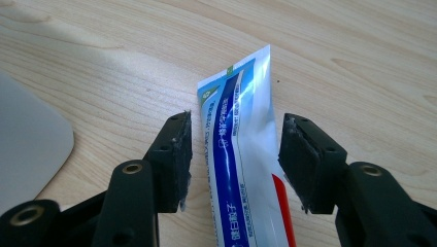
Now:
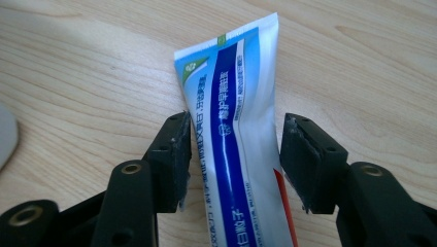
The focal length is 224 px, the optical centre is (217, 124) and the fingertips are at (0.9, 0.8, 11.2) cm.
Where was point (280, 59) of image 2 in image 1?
[285, 85]
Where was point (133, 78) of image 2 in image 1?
[164, 99]
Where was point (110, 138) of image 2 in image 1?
[145, 147]
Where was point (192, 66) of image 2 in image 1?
[207, 94]
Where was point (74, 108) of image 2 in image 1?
[117, 122]
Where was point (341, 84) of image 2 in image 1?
[337, 107]
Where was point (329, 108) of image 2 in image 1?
[326, 127]
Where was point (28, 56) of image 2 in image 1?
[81, 79]
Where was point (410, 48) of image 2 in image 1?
[396, 78]
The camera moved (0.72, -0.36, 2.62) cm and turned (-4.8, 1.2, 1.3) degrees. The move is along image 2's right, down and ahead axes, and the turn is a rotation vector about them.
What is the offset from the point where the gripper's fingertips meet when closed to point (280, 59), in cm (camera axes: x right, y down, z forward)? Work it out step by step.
Match in image 1: (285, 85)
Lens distortion: small
With the camera's turn undone = (285, 85) rotated by (4.8, -1.2, -1.3) degrees = (280, 64)
Parallax in y = 64 - 59 = 5 px, too small to triangulate
Estimated depth ≈ 14.0 cm
Right of the camera = (x - centre x) * depth / focal length = (280 - 217) * 14.0 / 224 = 3.9 cm
Down from the camera = (y - centre y) * depth / focal length = (59 - 124) * 14.0 / 224 = -4.1 cm
From the fingertips = (right, down, depth) - fingertips = (3.9, -4.1, 14.0) - (0.9, 0.8, 11.2) = (3.0, -4.9, 2.8) cm
Between the fingers? no
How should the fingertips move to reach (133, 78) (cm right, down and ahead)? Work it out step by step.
Match in image 1: (164, 99)
Lens distortion: small
With the camera's turn undone = (164, 99) rotated by (4.8, -1.2, -1.3) degrees = (158, 81)
Parallax in x = 158 - 133 = 25 px
Pixels from centre = 158 - 217 = -59 px
Depth = (focal length * move right - pixels from centre * move ahead) / parallax = (224 * 0.72 - (-59) * 2.62) / 25 = (161.28 - (-154.58)) / 25 = 315.86 / 25 = 12.6 cm
Right of the camera = (x - centre x) * depth / focal length = (133 - 217) * 12.6 / 224 = -4.7 cm
Down from the camera = (y - centre y) * depth / focal length = (78 - 124) * 12.6 / 224 = -2.6 cm
From the fingertips = (right, down, depth) - fingertips = (-4.7, -2.6, 12.6) - (0.9, 0.8, 11.2) = (-5.6, -3.4, 1.4) cm
Between the fingers? no
